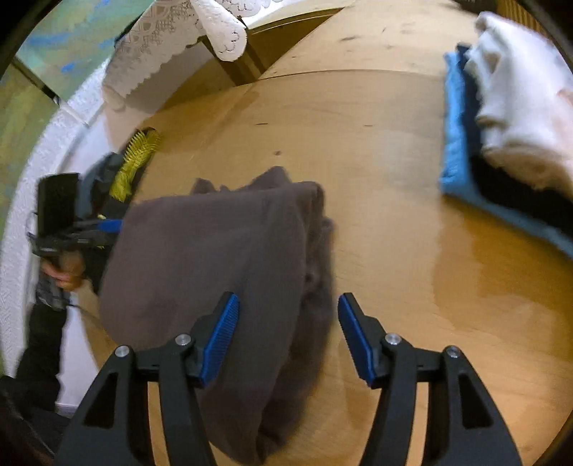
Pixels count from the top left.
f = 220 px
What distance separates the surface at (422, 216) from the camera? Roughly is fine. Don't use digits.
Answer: fifteen centimetres
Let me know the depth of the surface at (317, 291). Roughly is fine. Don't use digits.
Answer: sixteen centimetres
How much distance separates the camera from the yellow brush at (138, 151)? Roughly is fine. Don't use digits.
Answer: forty centimetres
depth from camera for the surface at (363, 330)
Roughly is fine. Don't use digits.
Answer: eight centimetres
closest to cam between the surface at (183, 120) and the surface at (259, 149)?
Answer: the surface at (259, 149)
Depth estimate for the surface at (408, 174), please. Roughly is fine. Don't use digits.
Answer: sixteen centimetres
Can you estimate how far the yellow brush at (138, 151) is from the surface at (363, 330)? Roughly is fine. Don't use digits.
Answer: fifty-six centimetres
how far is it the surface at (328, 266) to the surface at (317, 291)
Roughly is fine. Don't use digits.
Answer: two centimetres
